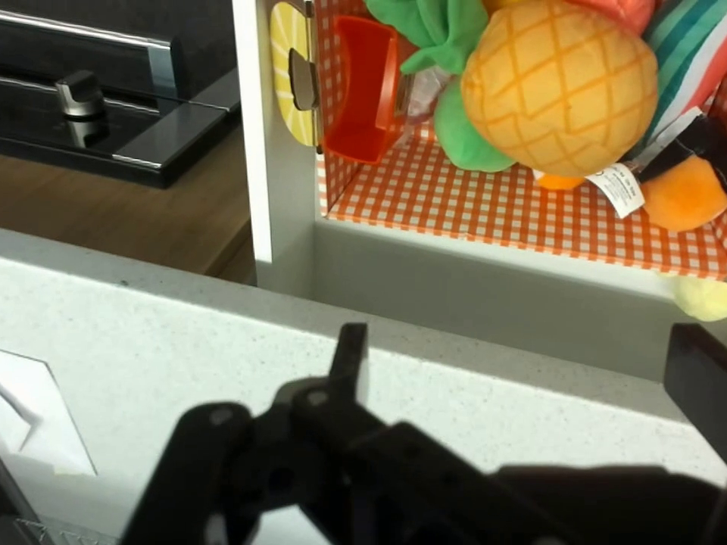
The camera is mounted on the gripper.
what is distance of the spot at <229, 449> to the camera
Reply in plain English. The spot at <229, 449> lies at roughly 0.101 m from the camera.
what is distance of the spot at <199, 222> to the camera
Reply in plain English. The spot at <199, 222> lies at roughly 0.462 m from the camera.
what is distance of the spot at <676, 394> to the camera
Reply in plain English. The spot at <676, 394> lies at roughly 0.145 m from the camera.
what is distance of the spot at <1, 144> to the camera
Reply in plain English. The spot at <1, 144> lies at roughly 0.516 m from the camera.
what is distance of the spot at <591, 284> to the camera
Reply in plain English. The spot at <591, 284> lies at roughly 0.425 m from the camera.
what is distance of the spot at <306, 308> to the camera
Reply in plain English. The spot at <306, 308> lies at roughly 0.364 m from the camera.
